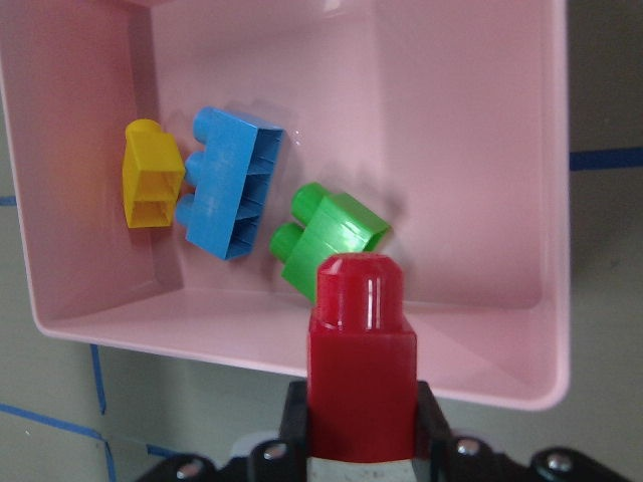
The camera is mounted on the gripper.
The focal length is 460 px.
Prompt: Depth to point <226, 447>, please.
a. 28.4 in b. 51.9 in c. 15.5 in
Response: c. 15.5 in

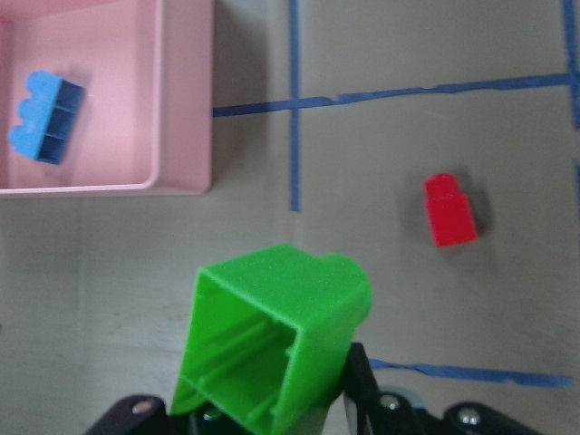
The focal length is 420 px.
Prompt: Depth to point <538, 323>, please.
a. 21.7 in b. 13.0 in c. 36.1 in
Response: b. 13.0 in

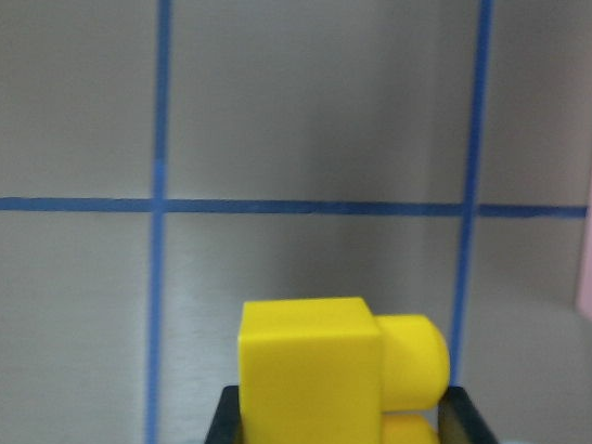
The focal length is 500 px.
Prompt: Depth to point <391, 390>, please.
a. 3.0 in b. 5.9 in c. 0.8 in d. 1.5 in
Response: b. 5.9 in

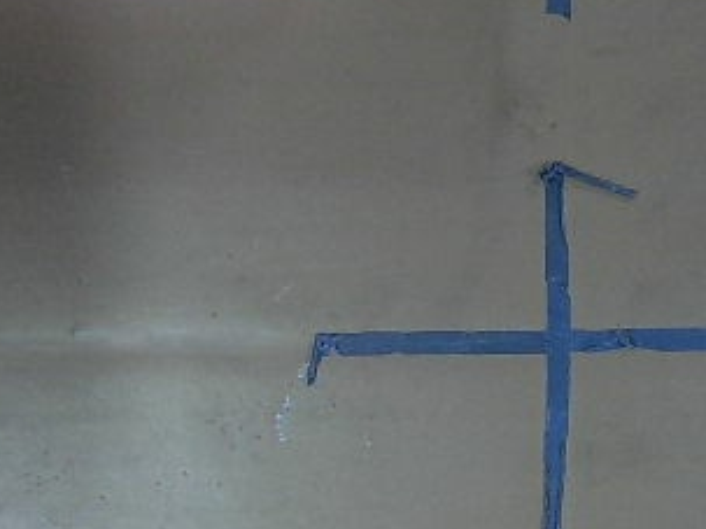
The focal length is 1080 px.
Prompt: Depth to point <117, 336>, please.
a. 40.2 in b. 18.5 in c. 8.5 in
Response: b. 18.5 in

